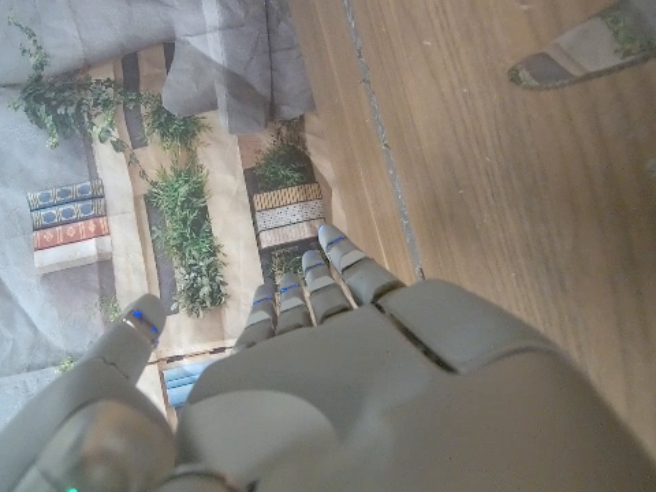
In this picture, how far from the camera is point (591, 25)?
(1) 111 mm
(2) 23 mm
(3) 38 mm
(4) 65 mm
(1) 111 mm
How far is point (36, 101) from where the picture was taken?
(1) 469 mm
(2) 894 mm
(1) 469 mm
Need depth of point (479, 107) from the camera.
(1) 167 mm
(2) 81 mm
(1) 167 mm
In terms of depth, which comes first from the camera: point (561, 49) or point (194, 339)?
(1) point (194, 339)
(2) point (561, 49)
(2) point (561, 49)
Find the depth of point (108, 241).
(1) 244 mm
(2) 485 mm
(2) 485 mm
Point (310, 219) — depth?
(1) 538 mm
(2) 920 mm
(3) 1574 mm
(1) 538 mm
